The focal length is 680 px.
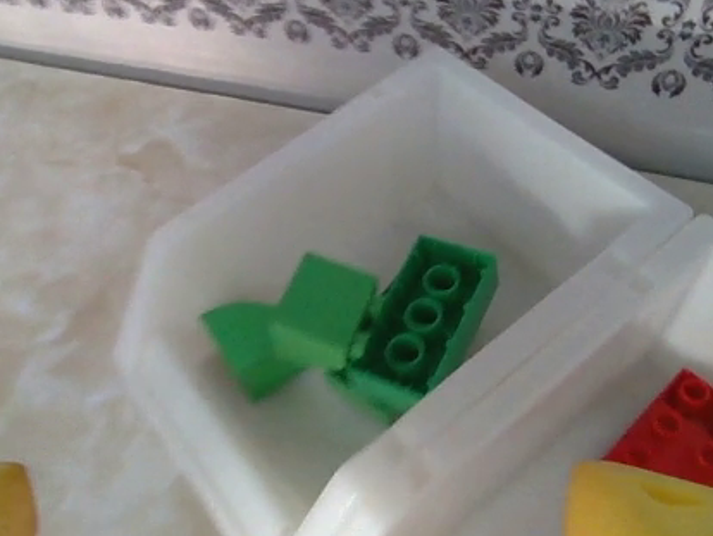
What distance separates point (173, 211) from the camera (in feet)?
1.149

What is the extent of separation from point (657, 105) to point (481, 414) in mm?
195

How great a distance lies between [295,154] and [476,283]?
0.083 m

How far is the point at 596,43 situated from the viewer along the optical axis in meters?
0.301

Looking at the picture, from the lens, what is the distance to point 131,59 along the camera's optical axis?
415 mm

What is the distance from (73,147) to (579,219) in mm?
285

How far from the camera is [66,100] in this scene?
407mm

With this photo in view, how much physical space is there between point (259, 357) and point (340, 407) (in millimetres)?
42

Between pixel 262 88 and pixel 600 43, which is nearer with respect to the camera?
pixel 600 43

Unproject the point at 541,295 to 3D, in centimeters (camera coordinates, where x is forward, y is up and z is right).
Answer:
(29.9, -1.1, 7.9)

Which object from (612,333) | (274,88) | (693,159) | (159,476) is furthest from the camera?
(274,88)

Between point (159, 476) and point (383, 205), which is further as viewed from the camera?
point (383, 205)

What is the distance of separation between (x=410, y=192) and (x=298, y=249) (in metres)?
0.063

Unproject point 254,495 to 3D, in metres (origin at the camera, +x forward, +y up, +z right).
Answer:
(0.224, -0.075, -0.034)

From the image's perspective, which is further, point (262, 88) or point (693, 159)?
point (262, 88)

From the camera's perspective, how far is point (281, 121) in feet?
1.233

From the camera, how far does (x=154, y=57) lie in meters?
0.406

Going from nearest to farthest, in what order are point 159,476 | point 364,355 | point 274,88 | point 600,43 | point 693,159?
point 364,355 → point 159,476 → point 600,43 → point 693,159 → point 274,88

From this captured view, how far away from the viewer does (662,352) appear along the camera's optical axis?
0.264 metres

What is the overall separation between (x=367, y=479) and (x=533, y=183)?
137 millimetres

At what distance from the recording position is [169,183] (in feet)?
1.183

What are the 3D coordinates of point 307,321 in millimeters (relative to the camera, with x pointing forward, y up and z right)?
(244, -19, -18)

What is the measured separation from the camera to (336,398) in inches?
11.12
